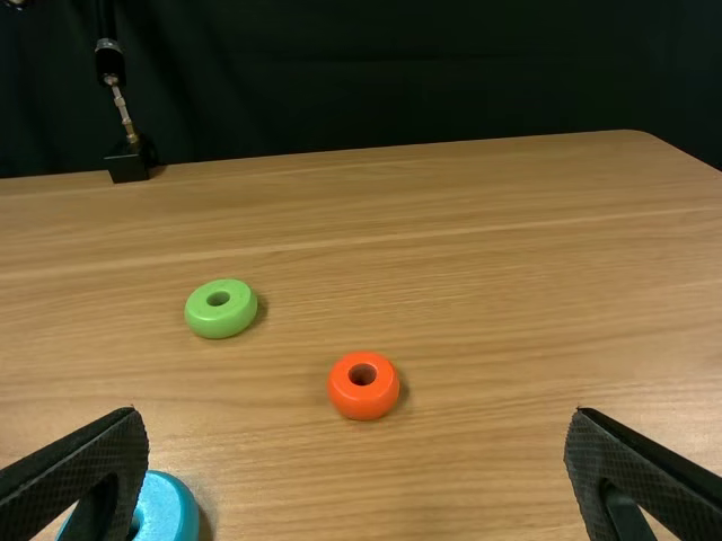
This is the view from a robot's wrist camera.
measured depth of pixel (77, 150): 0.68 m
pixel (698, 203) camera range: 0.45 m
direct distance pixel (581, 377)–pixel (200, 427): 0.24 m
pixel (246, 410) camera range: 0.27 m
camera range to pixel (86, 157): 0.69 m
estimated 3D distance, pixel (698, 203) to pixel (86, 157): 0.83 m
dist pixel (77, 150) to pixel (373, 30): 0.49 m
